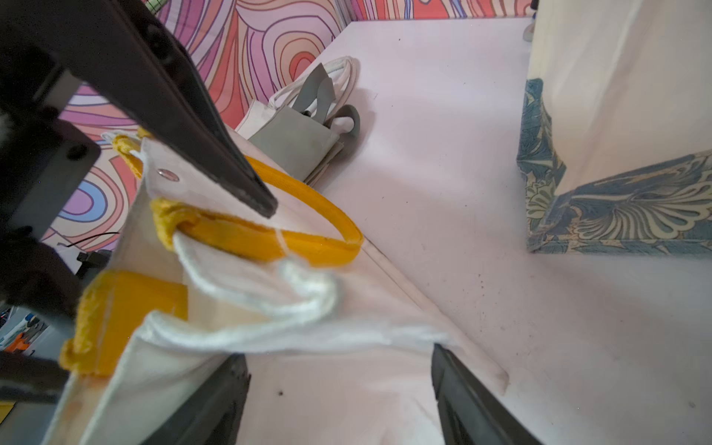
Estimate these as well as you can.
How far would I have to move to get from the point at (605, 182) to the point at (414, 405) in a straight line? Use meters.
The distance from the point at (605, 182) to the point at (414, 405) is 0.214 meters.
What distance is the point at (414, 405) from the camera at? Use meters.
Looking through the camera, the point at (414, 405) is about 0.222 meters away.
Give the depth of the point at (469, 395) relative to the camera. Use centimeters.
The distance between the lens and the point at (469, 395) is 7.4 centimeters.
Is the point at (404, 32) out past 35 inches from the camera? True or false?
False
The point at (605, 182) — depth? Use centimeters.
Relative to the camera, the point at (605, 182) sits at a depth of 15.9 centimeters.
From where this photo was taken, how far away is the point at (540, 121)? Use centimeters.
Measured from the camera, the point at (540, 121) is 22.7 centimeters away.
